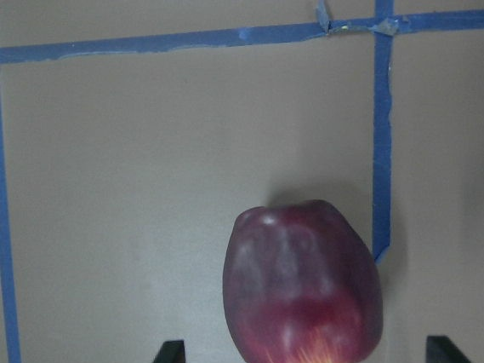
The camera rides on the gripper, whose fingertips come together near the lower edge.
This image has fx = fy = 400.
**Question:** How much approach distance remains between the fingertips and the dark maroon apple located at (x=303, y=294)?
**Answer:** 18 millimeters

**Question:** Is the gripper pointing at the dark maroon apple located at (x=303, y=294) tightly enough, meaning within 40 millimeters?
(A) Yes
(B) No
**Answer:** (A) Yes

